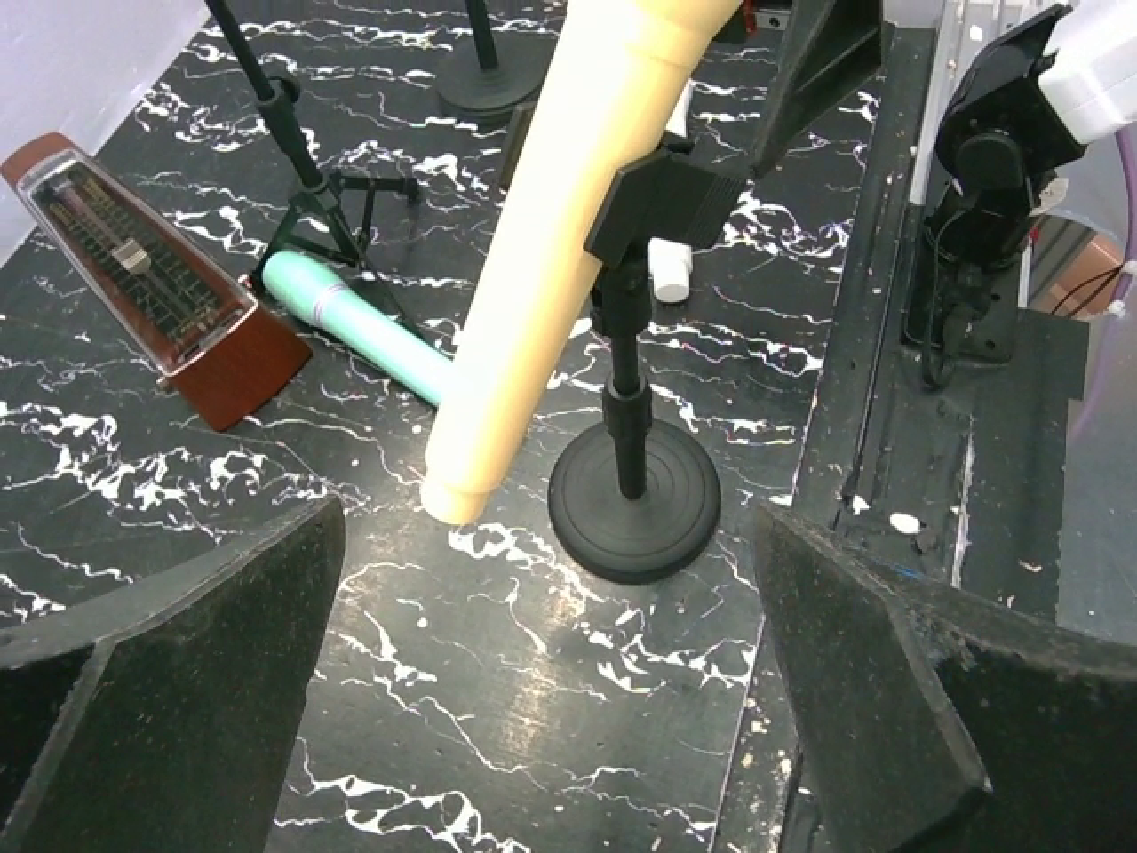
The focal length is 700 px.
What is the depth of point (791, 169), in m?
0.561
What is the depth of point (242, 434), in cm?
51.0
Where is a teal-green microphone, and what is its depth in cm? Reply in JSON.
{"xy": [306, 285], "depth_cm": 51.3}
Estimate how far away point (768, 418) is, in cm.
46.7
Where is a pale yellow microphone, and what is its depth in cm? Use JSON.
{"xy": [626, 57], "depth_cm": 16.5}
